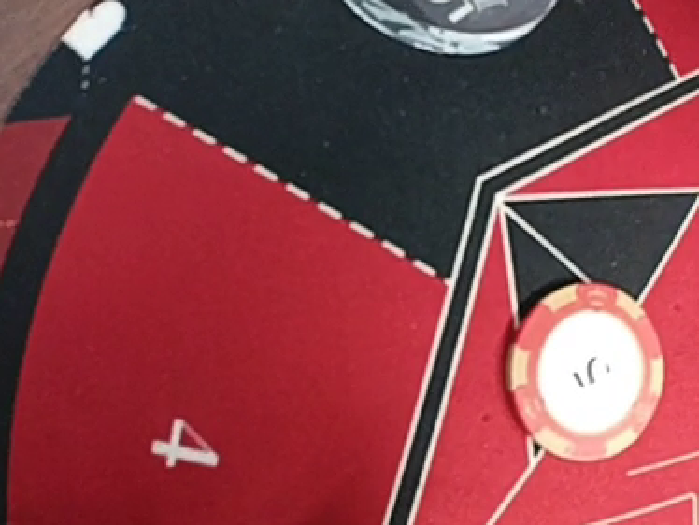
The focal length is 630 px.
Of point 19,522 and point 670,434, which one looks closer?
point 19,522

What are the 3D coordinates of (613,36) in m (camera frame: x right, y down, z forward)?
(0.069, -0.060, 0.148)

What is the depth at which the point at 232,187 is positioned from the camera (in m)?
0.127

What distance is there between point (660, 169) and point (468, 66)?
0.056m

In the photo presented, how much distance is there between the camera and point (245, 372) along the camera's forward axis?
0.401 ft

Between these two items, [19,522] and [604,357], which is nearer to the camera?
[19,522]

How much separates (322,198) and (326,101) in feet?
0.071

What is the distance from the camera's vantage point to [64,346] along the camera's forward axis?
117 millimetres

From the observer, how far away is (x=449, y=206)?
0.134m

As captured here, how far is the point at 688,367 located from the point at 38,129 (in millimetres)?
160

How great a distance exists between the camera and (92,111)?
0.125 metres

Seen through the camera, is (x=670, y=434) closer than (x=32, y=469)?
No

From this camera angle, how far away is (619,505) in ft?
0.427

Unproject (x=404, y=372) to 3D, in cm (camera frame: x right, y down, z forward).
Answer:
(1.1, 2.3, 12.7)

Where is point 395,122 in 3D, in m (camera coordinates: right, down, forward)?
(0.010, -0.030, 0.135)

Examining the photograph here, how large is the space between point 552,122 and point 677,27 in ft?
0.187

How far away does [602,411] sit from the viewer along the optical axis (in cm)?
13.0

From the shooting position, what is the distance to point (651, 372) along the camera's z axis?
0.134m

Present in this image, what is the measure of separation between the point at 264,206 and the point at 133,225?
27 millimetres

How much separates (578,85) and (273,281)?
87 mm

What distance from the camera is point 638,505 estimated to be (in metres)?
0.131
